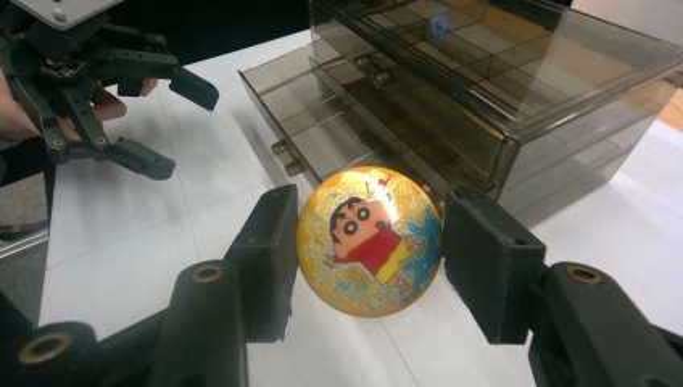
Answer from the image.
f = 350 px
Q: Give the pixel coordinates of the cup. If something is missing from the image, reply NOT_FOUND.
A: NOT_FOUND
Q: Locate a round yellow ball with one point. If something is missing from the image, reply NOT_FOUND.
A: (369, 241)
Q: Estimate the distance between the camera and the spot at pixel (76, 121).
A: 9 in
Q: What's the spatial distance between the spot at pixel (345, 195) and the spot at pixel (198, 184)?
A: 10 in
